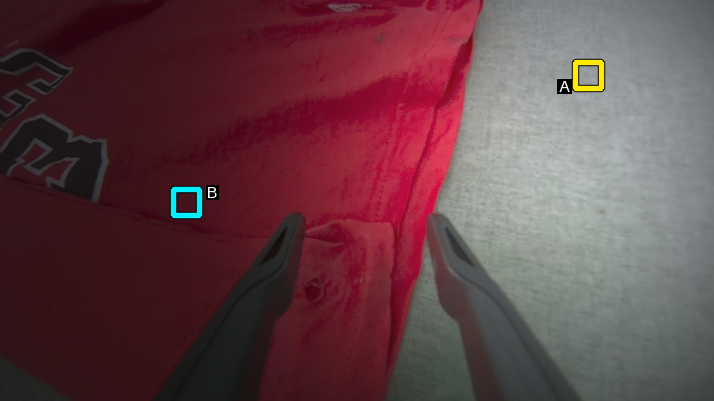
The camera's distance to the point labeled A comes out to 15cm.
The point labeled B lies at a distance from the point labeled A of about 20cm.
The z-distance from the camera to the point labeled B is 14cm.
